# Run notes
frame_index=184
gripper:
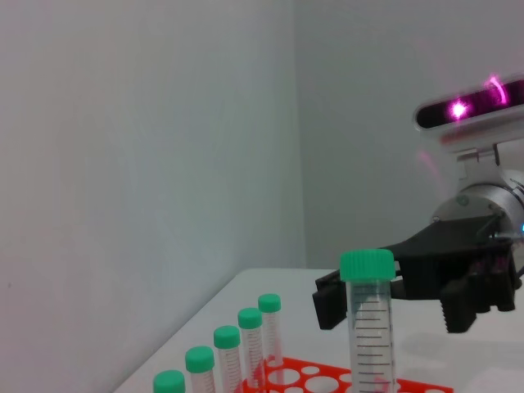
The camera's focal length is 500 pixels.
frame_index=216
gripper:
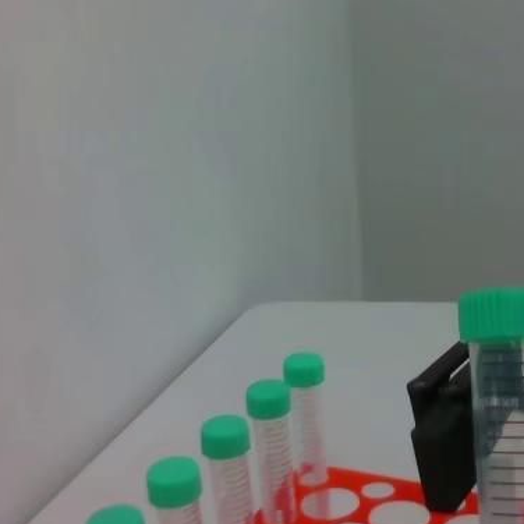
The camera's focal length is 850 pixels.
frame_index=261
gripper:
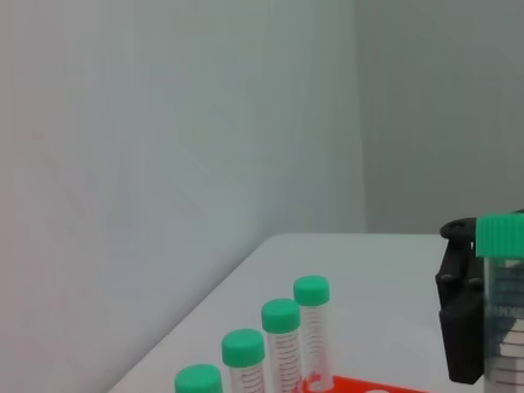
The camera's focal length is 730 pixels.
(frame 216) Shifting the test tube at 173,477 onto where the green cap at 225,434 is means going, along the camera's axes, 0.6 in to the right, 0.3 in up and 1.1 in forward.
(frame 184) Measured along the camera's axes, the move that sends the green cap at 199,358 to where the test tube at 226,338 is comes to 0.7 in to the right, 0.2 in up and 1.1 in forward.
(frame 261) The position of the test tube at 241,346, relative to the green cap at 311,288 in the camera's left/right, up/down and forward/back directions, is 1.2 in to the left, 0.6 in down and 2.1 in back.
